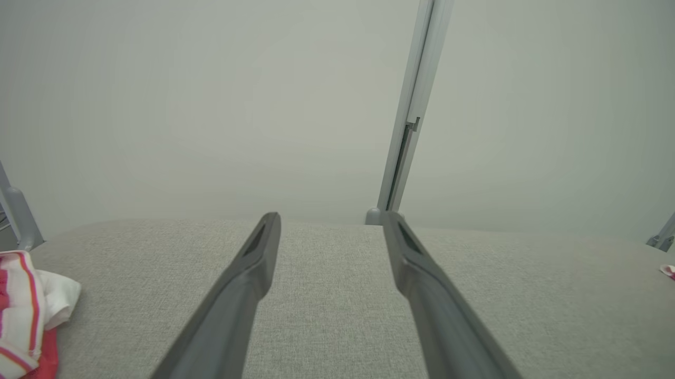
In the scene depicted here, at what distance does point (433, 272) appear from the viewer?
74mm

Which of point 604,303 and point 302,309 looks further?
point 604,303

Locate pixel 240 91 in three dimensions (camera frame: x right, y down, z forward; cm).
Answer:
(-21.8, -24.6, 57.9)

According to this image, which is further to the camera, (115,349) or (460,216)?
(460,216)

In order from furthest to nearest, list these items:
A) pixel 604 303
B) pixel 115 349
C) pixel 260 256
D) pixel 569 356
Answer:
pixel 604 303, pixel 569 356, pixel 115 349, pixel 260 256

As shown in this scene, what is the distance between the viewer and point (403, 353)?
21.1cm

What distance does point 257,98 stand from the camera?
0.589 m

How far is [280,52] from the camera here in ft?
1.810

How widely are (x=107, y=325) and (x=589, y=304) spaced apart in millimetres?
493

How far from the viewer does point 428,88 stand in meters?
0.599

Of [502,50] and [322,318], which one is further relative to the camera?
[502,50]

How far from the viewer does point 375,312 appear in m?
0.247

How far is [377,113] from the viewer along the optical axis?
629 mm

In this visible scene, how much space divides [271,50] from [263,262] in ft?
1.946

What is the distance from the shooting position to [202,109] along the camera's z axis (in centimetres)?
58.8

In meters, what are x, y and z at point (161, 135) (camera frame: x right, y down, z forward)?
(-0.418, -0.155, 0.604)

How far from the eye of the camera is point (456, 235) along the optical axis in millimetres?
426

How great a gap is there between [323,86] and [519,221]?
0.709m

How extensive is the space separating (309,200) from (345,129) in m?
0.217

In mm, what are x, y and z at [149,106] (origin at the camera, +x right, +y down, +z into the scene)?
(-425, -213, 573)

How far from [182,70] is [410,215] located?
667 mm

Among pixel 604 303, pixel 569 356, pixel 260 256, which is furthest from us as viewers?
pixel 604 303

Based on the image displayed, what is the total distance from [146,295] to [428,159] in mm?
637
